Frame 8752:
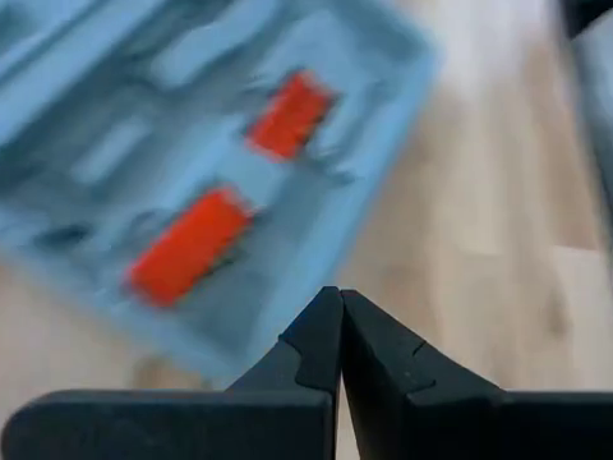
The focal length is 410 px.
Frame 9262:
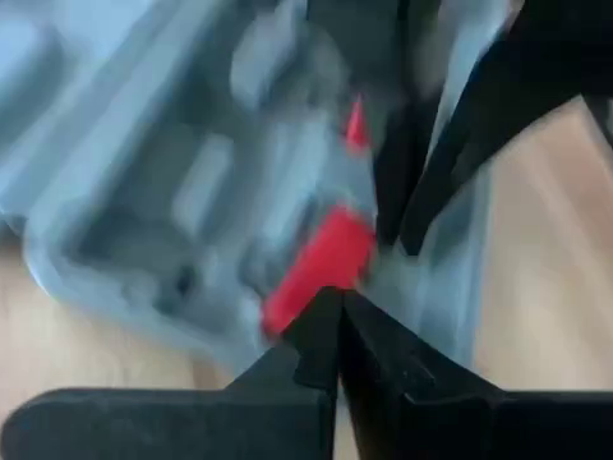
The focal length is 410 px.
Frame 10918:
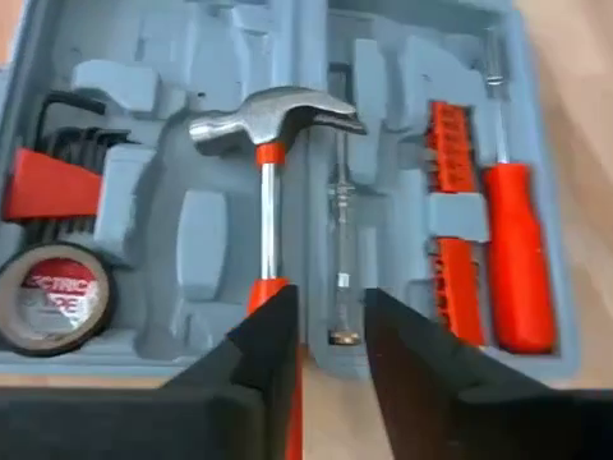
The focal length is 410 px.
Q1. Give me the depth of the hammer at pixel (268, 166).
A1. 17.0 cm

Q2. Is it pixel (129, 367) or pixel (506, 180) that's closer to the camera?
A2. pixel (129, 367)

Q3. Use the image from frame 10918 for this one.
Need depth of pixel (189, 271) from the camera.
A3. 17.1 cm

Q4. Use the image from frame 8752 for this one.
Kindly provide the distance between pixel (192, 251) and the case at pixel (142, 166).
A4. 3.9 cm

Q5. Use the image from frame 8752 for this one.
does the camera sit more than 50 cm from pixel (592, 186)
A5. nope

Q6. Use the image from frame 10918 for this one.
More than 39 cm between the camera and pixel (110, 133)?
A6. nope

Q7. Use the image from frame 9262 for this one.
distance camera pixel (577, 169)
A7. 21.5 cm

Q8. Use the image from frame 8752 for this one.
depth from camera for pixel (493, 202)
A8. 24.0 cm

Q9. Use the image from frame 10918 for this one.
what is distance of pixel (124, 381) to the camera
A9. 16.4 cm

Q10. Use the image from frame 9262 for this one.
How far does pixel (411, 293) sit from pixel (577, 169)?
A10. 13.8 cm

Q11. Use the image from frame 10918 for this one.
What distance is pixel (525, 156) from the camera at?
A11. 20.6 cm

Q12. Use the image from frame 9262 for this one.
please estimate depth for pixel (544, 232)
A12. 19.0 cm

